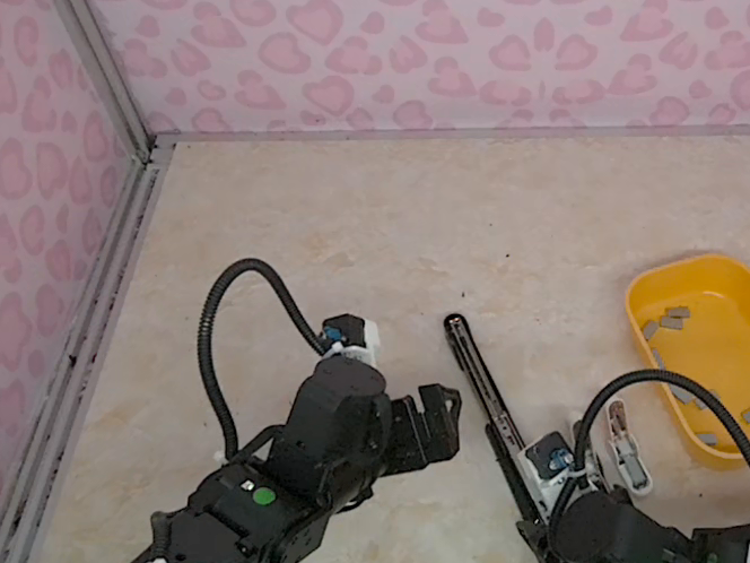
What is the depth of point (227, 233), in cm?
112.9
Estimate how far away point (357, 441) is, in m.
0.646
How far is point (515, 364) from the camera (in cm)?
99.5
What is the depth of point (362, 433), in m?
0.645
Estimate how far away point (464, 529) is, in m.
0.874
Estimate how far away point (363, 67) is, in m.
1.181
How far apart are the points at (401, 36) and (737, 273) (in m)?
0.536
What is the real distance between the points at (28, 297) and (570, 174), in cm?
70.5
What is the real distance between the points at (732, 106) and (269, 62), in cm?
67.0
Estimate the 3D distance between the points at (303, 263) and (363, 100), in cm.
26.9
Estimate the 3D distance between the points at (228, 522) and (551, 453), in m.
0.280
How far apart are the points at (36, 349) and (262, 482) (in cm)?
56.4
